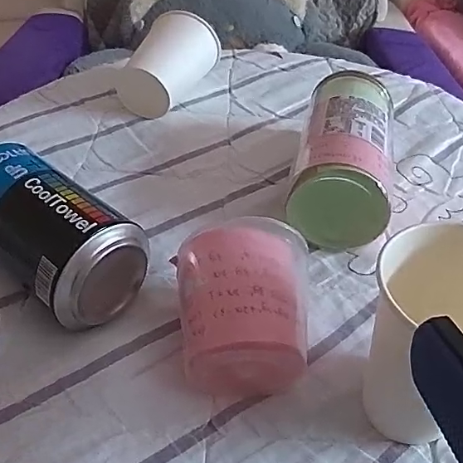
How far should the jaws open to grab the pink plastic cup at pixel 241,271? Tell me briefly. Answer: It's about 0.058 m across.
How far should the jaws open to grab the green-and-pink can? Tell me briefly. Answer: It's about 0.058 m across.
How far should the jaws open to grab the white paper cup at pixel 180,46? Tell me briefly. Answer: It's about 0.059 m across.
